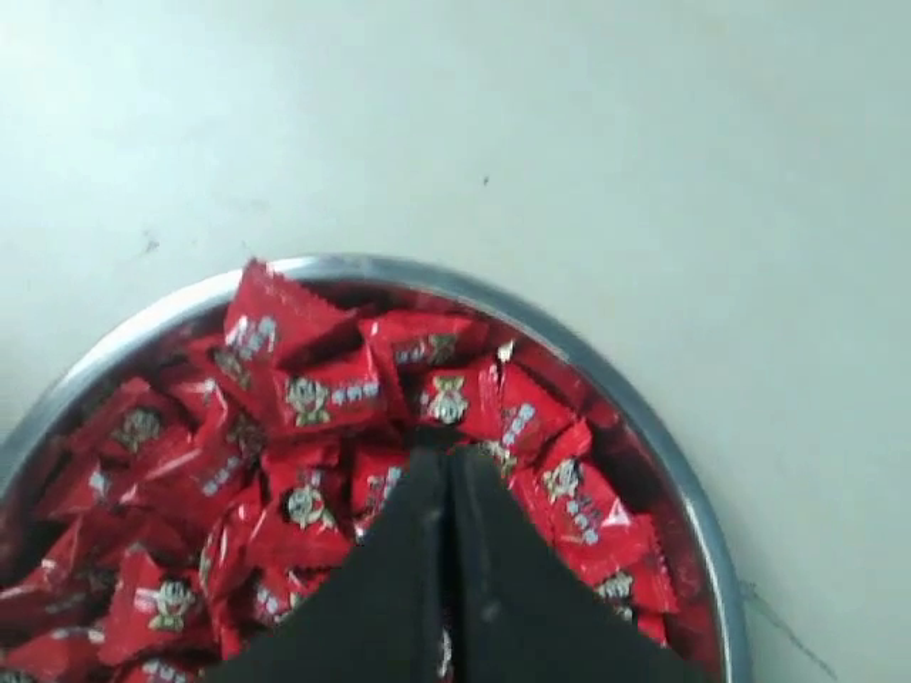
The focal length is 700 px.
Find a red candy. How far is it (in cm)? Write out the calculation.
Pixel: (157, 615)
Endpoints: (137, 549), (156, 650)
Size in pixels = √((156 − 137)² + (650 − 549)²) = 103 px
Physical size ≈ 2.9 cm
Distance = focal length × physical size ÷ size in pixels = 700 × 2.9 ÷ 103 = 19.7 cm
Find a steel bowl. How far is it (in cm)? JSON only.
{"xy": [652, 475], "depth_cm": 21.2}
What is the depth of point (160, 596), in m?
0.206
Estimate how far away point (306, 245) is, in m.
0.256
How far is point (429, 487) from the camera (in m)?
0.099
